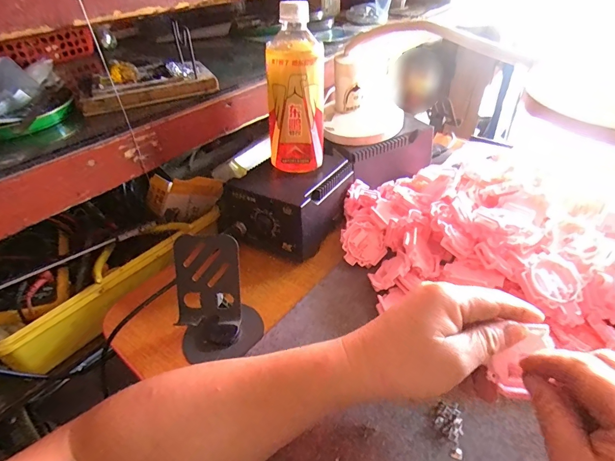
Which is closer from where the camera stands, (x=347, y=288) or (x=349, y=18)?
(x=347, y=288)

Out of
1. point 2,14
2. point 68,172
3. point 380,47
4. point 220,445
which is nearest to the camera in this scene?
point 220,445

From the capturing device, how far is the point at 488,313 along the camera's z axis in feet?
0.821

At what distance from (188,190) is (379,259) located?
0.267 metres

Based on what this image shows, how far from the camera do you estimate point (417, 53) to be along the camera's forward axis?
0.717 meters

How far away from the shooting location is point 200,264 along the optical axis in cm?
32.4

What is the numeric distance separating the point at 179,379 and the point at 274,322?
137 millimetres

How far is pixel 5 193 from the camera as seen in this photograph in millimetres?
305

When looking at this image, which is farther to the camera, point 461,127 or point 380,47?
point 461,127

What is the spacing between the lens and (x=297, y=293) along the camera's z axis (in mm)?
422

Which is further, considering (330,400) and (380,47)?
(380,47)

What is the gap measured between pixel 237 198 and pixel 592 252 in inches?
14.64

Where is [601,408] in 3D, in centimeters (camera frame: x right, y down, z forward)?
(15.0, 9.1, 18.7)

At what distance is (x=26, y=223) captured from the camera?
1.072 feet

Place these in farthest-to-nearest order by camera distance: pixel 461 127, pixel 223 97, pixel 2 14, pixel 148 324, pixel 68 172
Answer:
pixel 461 127, pixel 223 97, pixel 148 324, pixel 68 172, pixel 2 14

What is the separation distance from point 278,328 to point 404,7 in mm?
794

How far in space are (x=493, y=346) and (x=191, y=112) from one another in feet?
1.238

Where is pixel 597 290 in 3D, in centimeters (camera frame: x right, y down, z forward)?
(25.6, 5.3, 32.4)

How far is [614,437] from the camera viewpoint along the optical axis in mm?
180

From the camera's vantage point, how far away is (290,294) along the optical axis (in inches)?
16.61

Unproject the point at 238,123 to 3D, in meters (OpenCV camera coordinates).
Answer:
(-0.091, -0.140, 0.481)

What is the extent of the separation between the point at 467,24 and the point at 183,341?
0.955 meters

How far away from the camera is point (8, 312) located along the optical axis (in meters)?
0.418
